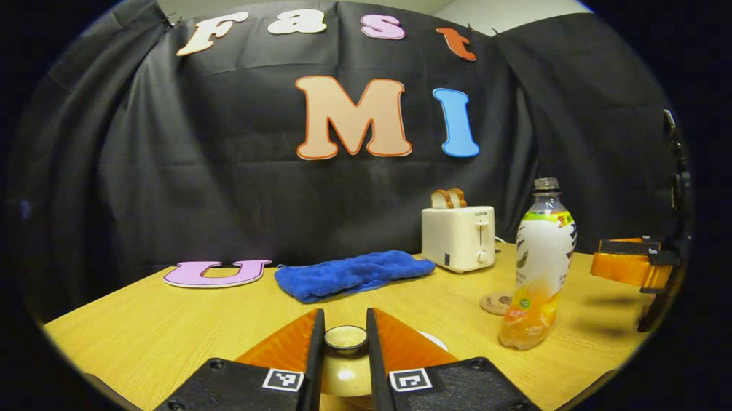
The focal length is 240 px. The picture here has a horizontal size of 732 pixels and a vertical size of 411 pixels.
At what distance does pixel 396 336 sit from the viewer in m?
0.11

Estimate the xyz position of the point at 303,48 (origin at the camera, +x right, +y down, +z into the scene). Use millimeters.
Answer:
(-202, -630, 620)

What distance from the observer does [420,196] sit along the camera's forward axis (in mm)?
734

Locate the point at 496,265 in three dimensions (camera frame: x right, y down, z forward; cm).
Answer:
(32.7, 16.4, 49.8)

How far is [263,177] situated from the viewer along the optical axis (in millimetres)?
606

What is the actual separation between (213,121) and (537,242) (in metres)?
0.78

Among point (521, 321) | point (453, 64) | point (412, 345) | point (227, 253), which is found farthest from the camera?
point (453, 64)

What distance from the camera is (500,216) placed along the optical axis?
2.584 ft

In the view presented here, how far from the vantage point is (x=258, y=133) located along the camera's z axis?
59.1 centimetres

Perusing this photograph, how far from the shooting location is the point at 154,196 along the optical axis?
1.562 ft

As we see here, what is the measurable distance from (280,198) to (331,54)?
594 mm

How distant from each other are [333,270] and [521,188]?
0.79 metres

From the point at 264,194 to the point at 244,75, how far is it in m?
0.46

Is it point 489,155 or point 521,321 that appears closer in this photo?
point 521,321

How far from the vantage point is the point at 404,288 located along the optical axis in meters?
0.41

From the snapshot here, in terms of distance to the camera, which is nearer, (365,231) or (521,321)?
(521,321)

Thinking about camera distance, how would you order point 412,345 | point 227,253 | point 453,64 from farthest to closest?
point 453,64, point 227,253, point 412,345

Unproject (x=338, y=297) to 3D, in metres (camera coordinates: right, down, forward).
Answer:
(-0.047, 0.185, 0.383)

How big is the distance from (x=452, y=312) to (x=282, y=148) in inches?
23.91

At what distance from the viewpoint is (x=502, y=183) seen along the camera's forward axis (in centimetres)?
78.3

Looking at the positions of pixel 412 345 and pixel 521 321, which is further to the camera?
pixel 521 321

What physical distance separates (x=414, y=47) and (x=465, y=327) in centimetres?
101.0

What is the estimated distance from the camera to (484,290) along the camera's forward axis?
1.148ft
